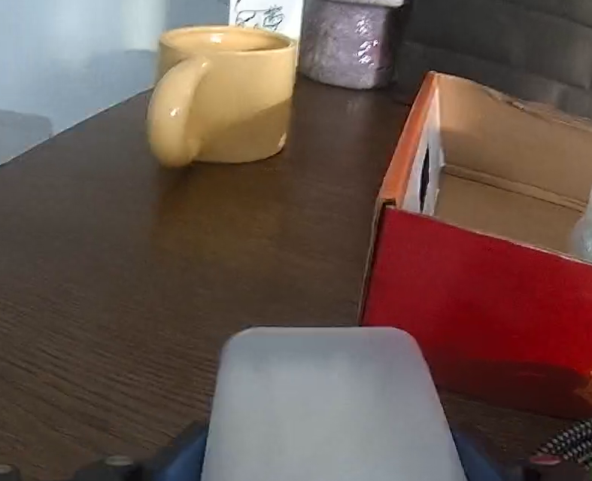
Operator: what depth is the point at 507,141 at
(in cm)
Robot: 37.2 cm
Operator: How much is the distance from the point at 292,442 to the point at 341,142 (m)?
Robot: 0.339 m
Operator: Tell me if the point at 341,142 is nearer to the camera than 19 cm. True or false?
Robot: False
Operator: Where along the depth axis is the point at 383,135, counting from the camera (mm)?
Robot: 458 mm
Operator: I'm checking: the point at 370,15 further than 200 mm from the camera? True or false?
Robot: True
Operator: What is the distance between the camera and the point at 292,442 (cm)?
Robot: 11.3 cm
